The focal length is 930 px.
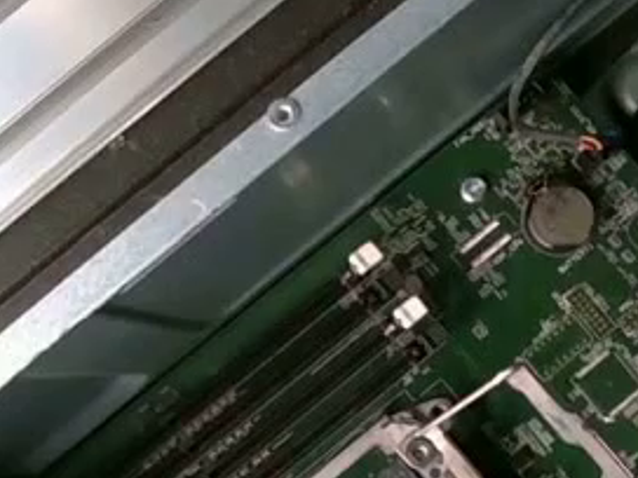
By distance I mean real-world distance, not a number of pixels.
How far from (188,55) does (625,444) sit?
7.62 inches

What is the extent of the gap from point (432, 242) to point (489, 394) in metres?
0.050

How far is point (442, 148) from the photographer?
11.43 inches

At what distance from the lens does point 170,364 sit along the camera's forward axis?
28.6 cm

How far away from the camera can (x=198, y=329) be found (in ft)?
0.905

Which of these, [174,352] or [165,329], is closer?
[165,329]

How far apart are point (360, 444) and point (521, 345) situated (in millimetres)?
58

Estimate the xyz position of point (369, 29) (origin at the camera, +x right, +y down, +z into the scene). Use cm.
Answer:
(0.8, -3.2, 14.2)

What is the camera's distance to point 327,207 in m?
0.265

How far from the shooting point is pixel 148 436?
287 mm

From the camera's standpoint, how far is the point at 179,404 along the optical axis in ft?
0.944

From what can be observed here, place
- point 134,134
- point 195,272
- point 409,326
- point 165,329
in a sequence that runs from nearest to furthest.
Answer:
point 134,134, point 195,272, point 165,329, point 409,326

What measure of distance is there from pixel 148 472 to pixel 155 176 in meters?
0.165

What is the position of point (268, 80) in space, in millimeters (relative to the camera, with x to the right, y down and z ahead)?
(-8, -24, 144)

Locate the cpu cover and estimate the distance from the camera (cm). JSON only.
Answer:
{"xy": [568, 469], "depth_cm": 27.4}

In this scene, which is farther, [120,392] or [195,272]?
[120,392]

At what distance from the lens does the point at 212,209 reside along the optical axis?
0.143m

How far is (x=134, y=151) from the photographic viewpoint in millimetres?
144
